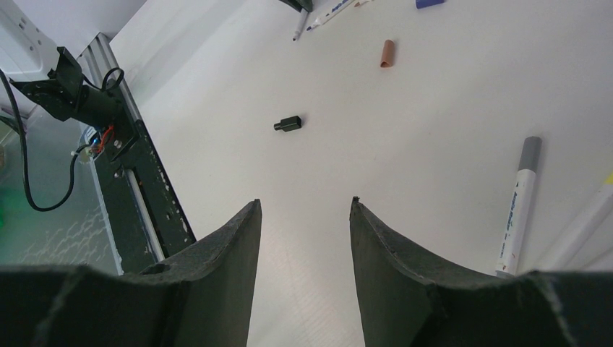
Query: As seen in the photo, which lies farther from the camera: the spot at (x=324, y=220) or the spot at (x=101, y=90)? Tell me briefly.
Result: The spot at (x=101, y=90), by depth.
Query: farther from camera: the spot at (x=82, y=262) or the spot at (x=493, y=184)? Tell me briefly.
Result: I'd go with the spot at (x=82, y=262).
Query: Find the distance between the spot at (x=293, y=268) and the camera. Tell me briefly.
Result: I'd estimate 32.6 cm.
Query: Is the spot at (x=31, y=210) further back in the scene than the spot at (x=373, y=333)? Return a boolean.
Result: True
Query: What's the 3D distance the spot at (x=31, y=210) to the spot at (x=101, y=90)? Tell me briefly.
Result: It comes to 27.5 cm.
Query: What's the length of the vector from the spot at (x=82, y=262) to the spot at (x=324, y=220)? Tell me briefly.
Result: Around 40.7 cm.
